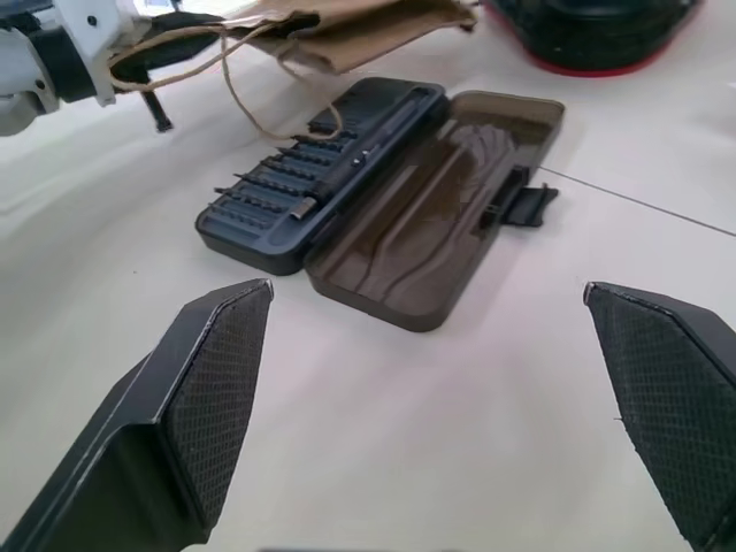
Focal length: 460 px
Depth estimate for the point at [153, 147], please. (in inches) The depth of the point at [153, 147] is 15.3 in.
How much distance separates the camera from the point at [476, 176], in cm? The z-distance from the camera to the point at [476, 176] is 29.3 cm.
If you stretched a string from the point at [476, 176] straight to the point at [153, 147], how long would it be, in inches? distance from the point at [476, 176] to the point at [153, 147] is roughly 10.8 in
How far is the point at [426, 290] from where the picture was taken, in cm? The camera is separated from the point at [426, 290] by 23.1 cm.
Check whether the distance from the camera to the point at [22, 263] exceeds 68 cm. No.
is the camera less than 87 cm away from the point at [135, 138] Yes.
